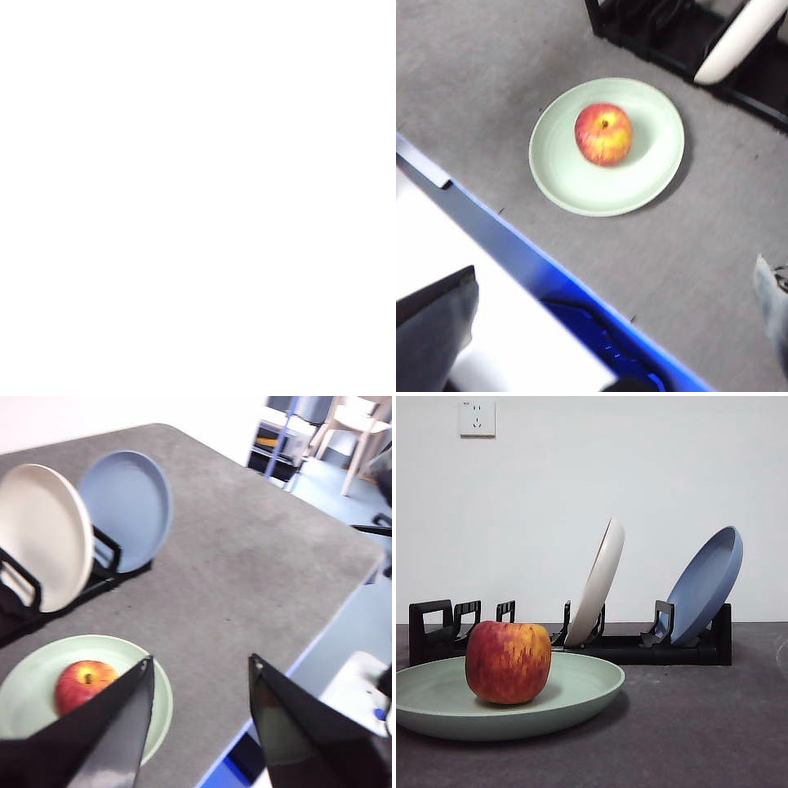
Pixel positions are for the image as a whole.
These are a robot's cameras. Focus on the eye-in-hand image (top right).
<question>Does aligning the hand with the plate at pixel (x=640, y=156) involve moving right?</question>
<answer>yes</answer>
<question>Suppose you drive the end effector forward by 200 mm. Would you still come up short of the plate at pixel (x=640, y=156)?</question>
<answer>yes</answer>
